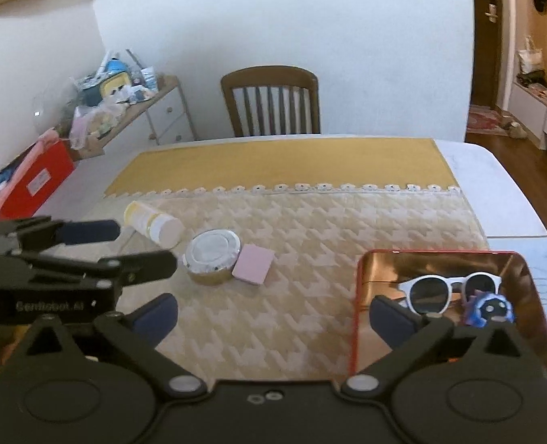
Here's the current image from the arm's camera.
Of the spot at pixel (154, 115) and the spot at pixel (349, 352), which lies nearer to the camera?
The spot at pixel (349, 352)

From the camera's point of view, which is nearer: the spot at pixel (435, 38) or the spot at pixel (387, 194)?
The spot at pixel (387, 194)

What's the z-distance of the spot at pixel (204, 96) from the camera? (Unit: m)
1.235m

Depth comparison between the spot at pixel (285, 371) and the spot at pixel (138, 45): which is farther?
The spot at pixel (138, 45)

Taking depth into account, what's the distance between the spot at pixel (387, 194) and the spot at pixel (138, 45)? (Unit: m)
1.268m

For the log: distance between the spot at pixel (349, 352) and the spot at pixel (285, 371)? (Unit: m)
0.064m

